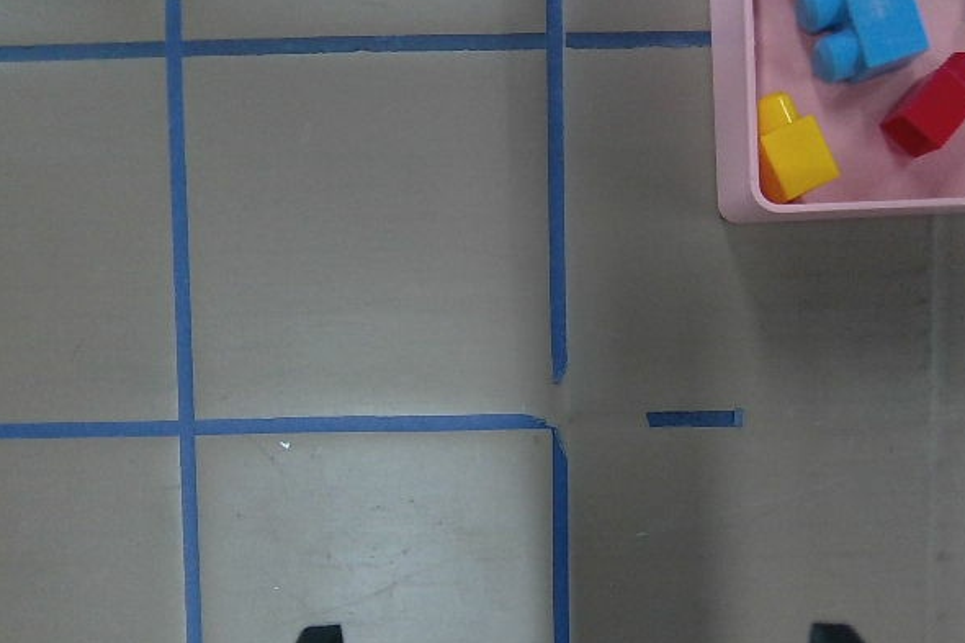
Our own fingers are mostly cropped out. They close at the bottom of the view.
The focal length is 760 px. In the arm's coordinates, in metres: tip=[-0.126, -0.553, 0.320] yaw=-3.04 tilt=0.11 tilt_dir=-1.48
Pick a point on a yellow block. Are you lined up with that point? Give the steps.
Yellow block: at (795, 148)
Where the gripper would land: (546, 453)
Offset right in the image ≈ 0.138 m
Offset up in the image ≈ 0.174 m
Image right, in the arm's axes = (cos(yaw), sin(yaw)) = (cos(-3.04), sin(-3.04)) = (-0.995, -0.101)
Image up, in the arm's axes = (-sin(yaw), cos(yaw)) = (0.101, -0.995)
Move = offset right × image right + offset up × image up = 0.138 × (-0.995, -0.101) + 0.174 × (0.101, -0.995) = (-0.120, -0.187) m
Target = tip + move = (-0.126, -0.553) + (-0.120, -0.187) = (-0.246, -0.740) m
Distance to move = √((-0.120)² + (-0.187)²) = 0.222 m
Lined up (within 0.02 m)? 0.222 ≥ 0.02, so no
